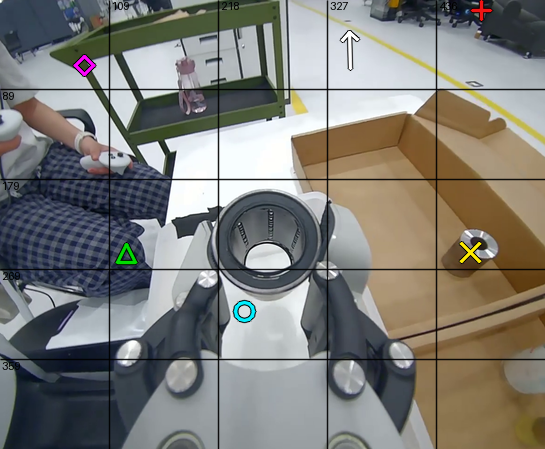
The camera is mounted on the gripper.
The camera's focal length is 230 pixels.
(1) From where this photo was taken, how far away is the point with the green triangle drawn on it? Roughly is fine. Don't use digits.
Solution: Five hundred twelve millimetres
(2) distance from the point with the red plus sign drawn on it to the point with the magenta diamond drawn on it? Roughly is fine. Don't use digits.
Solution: Four thousand six hundred sixty-five millimetres
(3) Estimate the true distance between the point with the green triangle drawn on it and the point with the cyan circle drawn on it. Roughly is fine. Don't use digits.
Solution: Three hundred eighty-three millimetres
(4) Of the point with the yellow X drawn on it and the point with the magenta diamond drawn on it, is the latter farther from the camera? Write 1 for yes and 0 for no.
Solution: 1
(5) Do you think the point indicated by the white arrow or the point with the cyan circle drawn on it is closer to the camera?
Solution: The point with the cyan circle drawn on it
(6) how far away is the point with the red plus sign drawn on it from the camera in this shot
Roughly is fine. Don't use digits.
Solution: Two thousand six hundred twenty-one millimetres
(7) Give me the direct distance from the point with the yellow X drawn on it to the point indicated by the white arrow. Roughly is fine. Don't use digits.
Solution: Three thousand nine hundred eighty millimetres
